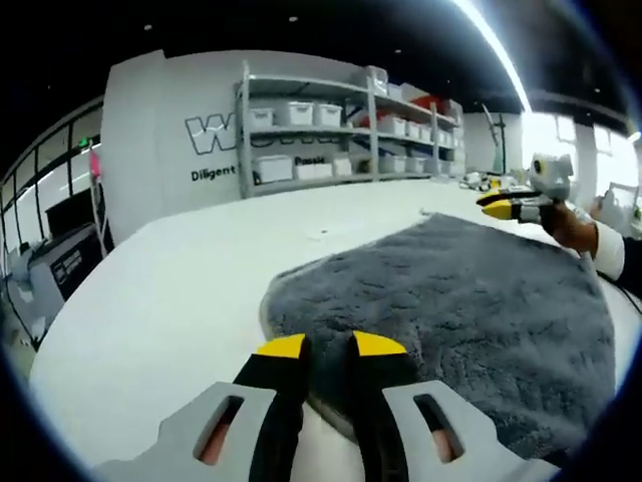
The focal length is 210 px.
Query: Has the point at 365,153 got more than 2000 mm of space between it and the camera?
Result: Yes
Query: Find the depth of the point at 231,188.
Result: 228.6 cm
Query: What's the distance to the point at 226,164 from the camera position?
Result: 217.6 cm
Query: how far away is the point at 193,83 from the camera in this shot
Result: 160.5 cm
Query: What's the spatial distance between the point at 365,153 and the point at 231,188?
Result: 204.1 cm
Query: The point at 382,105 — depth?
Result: 272.6 cm
